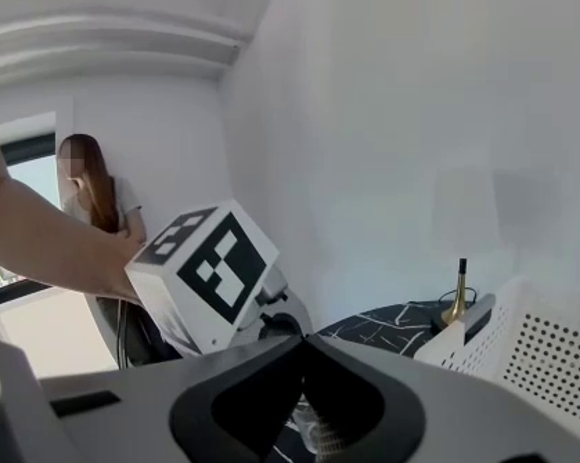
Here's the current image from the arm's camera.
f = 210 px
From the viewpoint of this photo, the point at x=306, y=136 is 844 mm away.
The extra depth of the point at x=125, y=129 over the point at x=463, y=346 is 864 mm.
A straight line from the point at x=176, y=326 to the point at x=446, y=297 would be 707 mm long.
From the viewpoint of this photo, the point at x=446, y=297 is 530 mm away.
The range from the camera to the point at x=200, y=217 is 128 mm.
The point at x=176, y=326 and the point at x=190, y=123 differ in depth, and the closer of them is the point at x=176, y=326.
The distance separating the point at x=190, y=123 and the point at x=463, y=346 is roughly 1662 mm.
